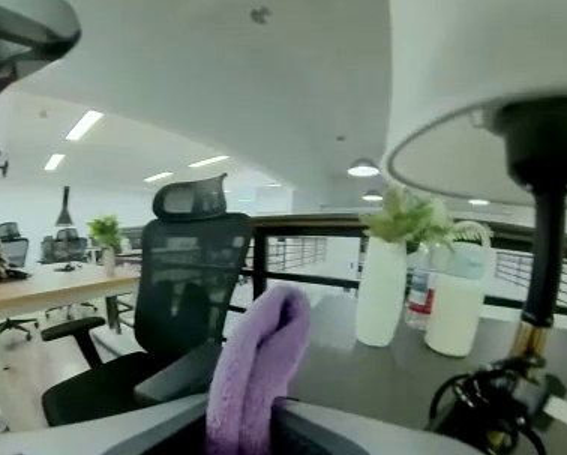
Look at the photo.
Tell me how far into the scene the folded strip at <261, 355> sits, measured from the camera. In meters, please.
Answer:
Approximately 0.08 m.
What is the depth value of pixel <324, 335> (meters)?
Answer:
Approximately 0.39 m.
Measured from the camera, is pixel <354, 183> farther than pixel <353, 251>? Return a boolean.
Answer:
False
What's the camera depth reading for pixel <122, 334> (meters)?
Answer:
Approximately 1.45 m.
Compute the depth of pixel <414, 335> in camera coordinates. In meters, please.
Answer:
Approximately 0.39 m.
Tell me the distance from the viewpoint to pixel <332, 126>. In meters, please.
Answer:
Approximately 4.17 m.
